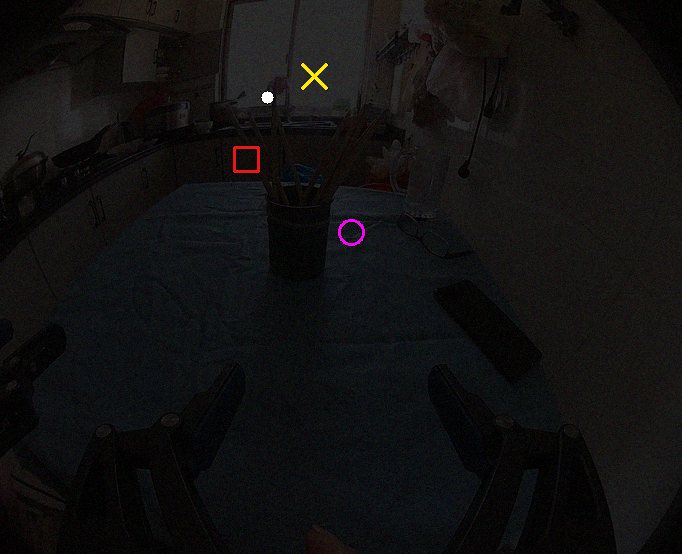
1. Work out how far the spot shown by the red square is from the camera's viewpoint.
Around 1349 mm.
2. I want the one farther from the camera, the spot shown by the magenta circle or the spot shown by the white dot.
The spot shown by the white dot.
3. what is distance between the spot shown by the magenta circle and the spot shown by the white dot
Around 1912 mm.
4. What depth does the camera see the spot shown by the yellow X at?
Around 1468 mm.
